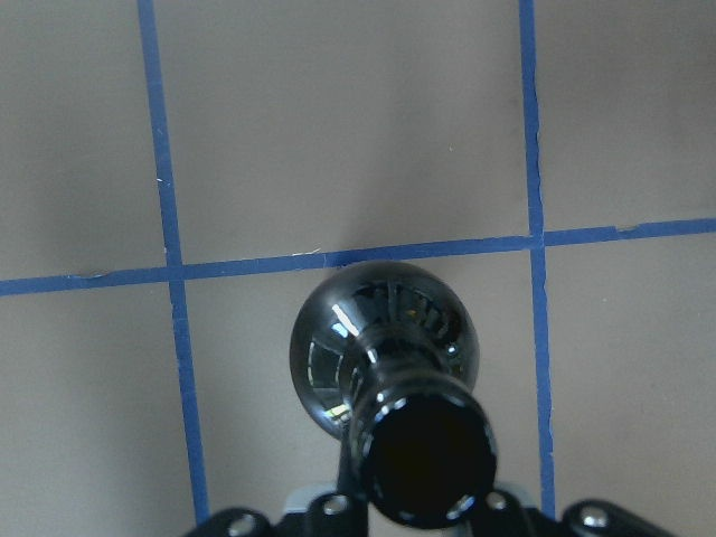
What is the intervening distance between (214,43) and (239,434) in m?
0.258

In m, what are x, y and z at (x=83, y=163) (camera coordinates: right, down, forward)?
(-0.181, -0.065, 0.332)

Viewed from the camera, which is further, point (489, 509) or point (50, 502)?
point (50, 502)

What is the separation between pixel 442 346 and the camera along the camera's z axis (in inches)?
7.67

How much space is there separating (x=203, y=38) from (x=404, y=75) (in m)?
0.130

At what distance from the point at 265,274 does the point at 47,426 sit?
18.0 centimetres

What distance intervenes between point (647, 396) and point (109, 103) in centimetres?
41.2

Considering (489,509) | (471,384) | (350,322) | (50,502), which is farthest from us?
(50,502)

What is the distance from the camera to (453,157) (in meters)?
0.341

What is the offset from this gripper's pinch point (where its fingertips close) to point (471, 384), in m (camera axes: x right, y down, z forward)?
(0.035, -0.009, 0.060)

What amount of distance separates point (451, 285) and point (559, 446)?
0.455ft

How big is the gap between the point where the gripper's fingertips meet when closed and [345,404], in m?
0.029

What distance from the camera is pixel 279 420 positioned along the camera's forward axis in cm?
35.2

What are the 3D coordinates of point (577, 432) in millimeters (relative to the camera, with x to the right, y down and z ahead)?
(149, 117, 362)

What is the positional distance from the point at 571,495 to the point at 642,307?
0.142 metres

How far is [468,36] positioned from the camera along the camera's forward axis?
0.334 m

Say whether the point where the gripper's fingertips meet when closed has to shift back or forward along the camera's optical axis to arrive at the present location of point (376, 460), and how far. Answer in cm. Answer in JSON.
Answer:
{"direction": "back", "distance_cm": 4.1}

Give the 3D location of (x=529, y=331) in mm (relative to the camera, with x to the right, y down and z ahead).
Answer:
(113, 46, 354)

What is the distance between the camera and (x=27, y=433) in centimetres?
34.6

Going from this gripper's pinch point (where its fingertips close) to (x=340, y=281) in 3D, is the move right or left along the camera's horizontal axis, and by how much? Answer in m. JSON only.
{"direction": "left", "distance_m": 0.021}

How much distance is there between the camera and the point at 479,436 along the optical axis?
11.9cm

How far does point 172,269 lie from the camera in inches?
13.39

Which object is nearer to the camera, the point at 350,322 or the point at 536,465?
the point at 350,322

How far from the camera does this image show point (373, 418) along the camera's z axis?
0.393ft

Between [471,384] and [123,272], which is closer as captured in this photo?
[471,384]

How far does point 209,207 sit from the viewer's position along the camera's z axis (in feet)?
1.107

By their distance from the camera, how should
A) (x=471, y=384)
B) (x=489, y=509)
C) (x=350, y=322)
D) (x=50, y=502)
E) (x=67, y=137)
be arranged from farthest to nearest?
(x=50, y=502) → (x=67, y=137) → (x=471, y=384) → (x=350, y=322) → (x=489, y=509)
